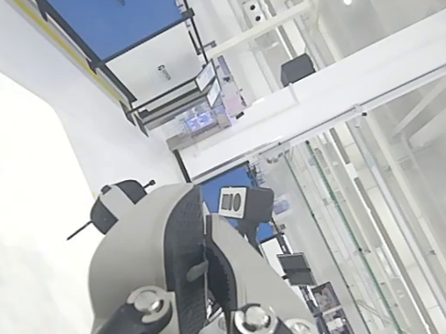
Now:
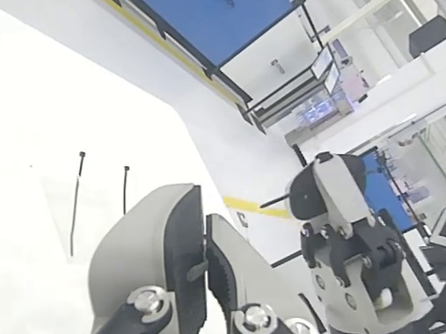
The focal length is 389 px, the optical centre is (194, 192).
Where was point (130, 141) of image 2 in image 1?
out of view
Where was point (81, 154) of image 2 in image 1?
out of view
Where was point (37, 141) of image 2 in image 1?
out of view
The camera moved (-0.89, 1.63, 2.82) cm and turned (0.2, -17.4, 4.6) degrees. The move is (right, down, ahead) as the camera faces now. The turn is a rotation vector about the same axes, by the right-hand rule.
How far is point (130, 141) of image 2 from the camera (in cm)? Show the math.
In image 1: out of view, so can't triangulate
Depth ≈ 55.4 cm
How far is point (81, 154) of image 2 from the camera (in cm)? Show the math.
In image 1: out of view, so can't triangulate
Depth ≈ 43.5 cm
